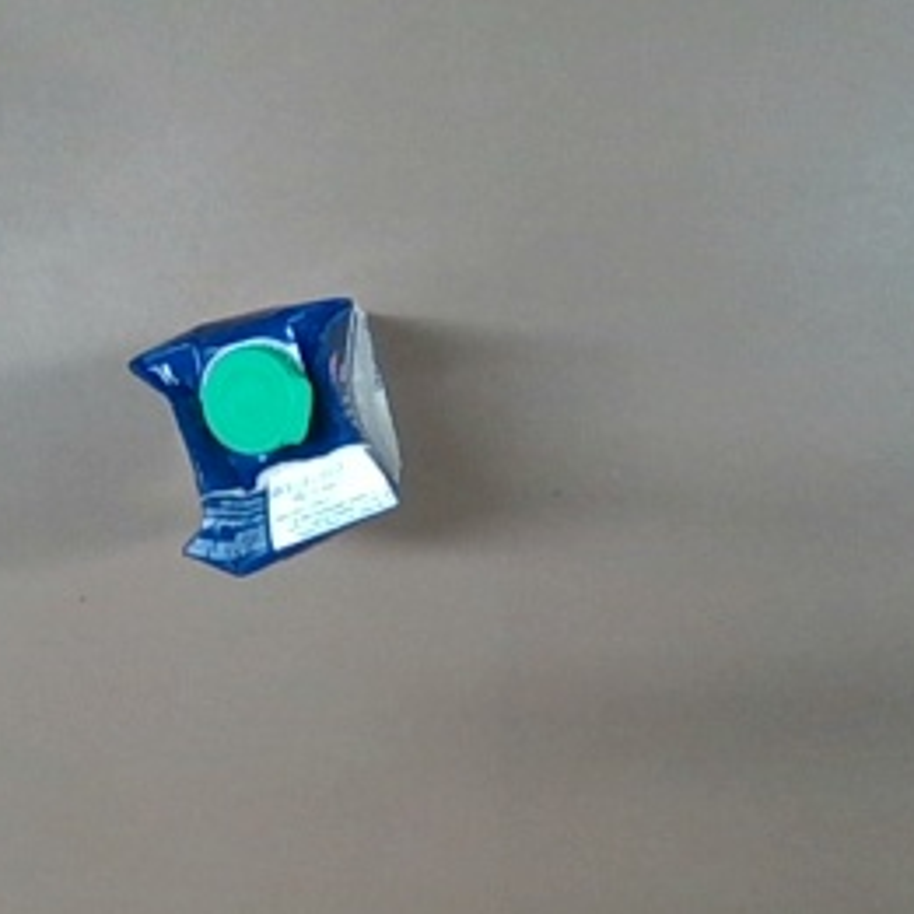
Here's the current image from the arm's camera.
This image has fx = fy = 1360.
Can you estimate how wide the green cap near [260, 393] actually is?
3.2 cm
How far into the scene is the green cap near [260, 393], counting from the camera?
38.7 cm
